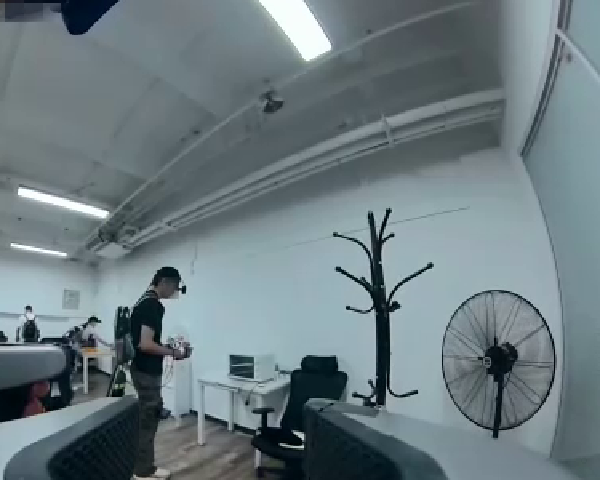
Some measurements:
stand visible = yes
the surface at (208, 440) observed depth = 1.92 m
